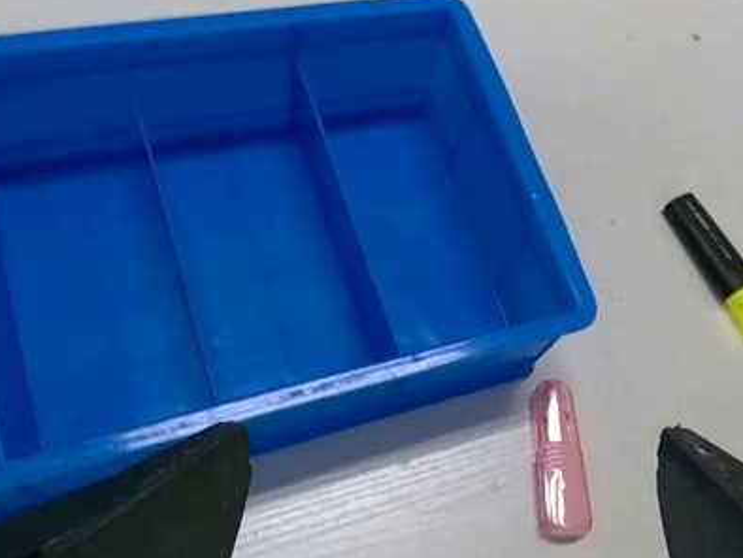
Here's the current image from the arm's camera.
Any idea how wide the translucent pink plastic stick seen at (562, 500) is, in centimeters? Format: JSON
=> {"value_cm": 2.5}
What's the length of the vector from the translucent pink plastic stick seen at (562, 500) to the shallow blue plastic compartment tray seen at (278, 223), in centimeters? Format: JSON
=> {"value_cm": 21.5}
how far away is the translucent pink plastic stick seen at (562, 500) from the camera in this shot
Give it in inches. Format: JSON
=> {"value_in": 15.3}
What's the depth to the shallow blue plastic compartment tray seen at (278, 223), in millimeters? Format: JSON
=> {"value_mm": 406}
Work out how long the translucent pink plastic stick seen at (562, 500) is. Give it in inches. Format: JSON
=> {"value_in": 3.4}
